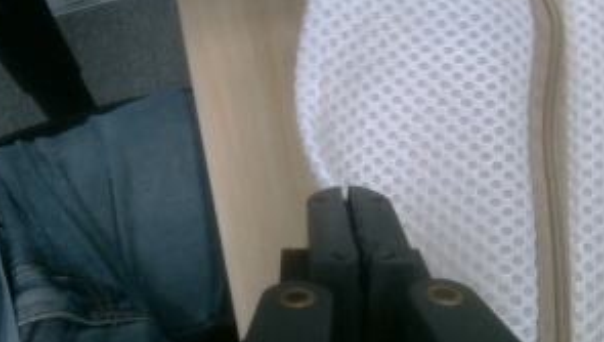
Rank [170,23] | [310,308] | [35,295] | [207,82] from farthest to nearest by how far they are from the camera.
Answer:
[170,23] → [207,82] → [35,295] → [310,308]

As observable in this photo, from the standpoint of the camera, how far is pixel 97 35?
1244mm

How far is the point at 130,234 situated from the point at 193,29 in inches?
5.98

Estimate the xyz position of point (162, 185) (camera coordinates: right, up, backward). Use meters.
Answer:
(-0.103, -0.011, -0.331)

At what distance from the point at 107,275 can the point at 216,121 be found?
127 mm

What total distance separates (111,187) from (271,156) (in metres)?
0.14

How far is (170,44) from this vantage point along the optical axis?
119.8cm

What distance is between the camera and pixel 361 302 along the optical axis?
0.260ft

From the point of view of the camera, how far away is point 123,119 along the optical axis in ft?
1.18

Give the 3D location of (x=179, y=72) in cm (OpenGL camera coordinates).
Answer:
(-31.5, 25.2, -115.9)

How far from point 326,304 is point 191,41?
281 millimetres

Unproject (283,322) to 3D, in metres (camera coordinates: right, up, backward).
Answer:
(-0.003, -0.022, -0.063)

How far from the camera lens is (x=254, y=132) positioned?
0.903 ft

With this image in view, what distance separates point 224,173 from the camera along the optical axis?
26.6 cm

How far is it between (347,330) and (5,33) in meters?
0.48

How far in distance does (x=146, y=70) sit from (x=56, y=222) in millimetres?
951

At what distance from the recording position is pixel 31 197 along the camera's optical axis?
307mm

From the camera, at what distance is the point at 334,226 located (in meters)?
0.09

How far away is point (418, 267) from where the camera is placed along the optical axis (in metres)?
0.08

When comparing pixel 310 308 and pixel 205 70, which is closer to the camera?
pixel 310 308

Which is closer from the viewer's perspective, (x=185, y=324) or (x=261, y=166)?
(x=261, y=166)

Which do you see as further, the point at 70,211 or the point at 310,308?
the point at 70,211

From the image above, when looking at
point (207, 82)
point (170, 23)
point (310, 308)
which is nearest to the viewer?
point (310, 308)
